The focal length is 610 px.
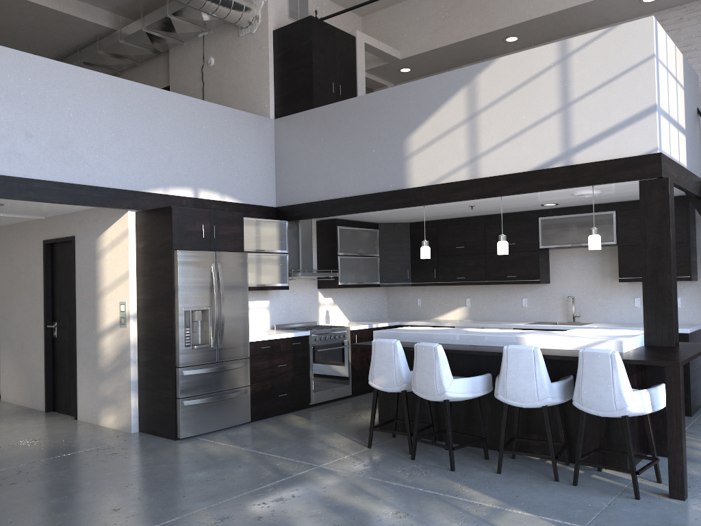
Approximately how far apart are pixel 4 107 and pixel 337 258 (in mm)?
4106

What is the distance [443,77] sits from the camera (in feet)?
19.8

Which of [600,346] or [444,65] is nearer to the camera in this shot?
[600,346]

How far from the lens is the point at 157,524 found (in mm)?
3638

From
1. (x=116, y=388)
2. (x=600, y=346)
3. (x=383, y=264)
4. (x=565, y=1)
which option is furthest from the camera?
(x=383, y=264)

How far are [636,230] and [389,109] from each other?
10.1ft

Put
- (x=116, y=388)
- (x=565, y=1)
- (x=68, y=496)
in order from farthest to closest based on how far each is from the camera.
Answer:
1. (x=565, y=1)
2. (x=116, y=388)
3. (x=68, y=496)

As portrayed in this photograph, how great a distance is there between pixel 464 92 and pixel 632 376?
303 centimetres

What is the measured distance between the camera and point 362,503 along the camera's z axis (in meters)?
3.90

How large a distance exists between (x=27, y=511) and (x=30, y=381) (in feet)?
13.0

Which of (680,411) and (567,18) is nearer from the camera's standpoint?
(680,411)

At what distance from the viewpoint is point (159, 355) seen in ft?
19.0

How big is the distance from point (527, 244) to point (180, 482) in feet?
16.5

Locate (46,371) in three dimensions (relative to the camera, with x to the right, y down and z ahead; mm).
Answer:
(-3561, 1160, 7104)

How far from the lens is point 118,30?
8616 mm

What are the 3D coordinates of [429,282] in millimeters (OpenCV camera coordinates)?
(1103, 141, 8466)

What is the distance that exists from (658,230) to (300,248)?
4.06 metres

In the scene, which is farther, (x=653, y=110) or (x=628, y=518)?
(x=653, y=110)

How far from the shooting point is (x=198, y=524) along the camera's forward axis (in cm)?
361

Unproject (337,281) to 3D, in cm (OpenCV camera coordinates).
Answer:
(-16, 12, 790)

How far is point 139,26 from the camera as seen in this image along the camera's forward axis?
8.27 metres

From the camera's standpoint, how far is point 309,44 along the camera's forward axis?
23.8ft

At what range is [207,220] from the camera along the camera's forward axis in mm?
5987
